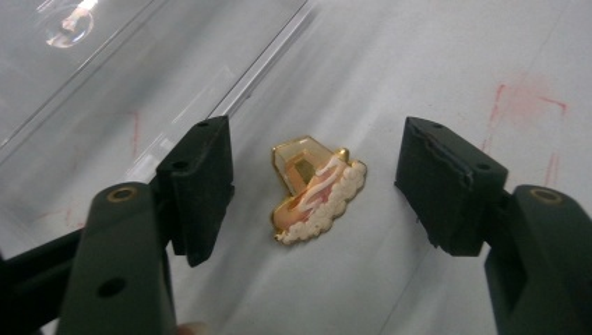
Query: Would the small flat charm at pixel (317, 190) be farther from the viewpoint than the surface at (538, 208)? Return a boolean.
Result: True
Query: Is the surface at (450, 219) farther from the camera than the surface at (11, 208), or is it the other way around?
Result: The surface at (11, 208).
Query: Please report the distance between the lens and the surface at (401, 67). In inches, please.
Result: 4.7 inches.
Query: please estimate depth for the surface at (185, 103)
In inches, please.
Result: 4.7 inches.
